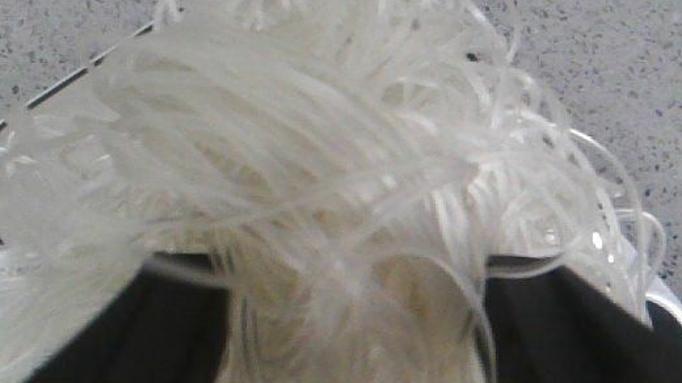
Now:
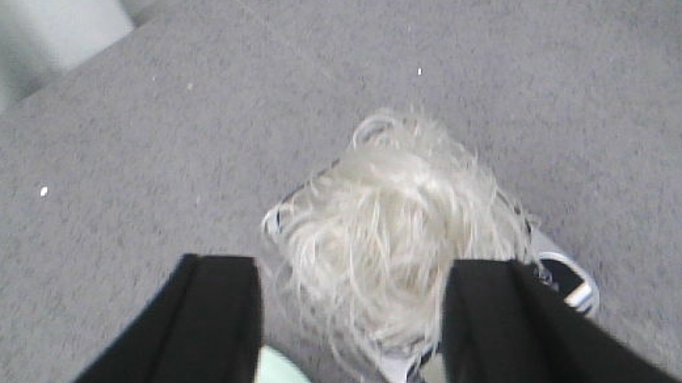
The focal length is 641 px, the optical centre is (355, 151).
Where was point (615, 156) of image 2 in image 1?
out of view
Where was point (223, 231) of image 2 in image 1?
out of view
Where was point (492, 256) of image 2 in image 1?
hidden
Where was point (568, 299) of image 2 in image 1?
out of view
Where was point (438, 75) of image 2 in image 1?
out of view
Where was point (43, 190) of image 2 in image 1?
out of view
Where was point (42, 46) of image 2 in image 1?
out of view
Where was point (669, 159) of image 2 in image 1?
out of view
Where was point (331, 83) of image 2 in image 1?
out of view
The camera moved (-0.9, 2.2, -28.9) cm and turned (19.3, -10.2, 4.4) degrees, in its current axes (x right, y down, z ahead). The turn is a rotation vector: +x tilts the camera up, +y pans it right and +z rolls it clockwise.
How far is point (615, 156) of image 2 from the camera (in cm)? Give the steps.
Match in image 1: out of view, so can't triangulate
Depth by eye ≈ 51.3 cm
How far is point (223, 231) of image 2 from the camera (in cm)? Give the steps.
Match in image 1: out of view, so can't triangulate
Depth by eye ≈ 50.7 cm
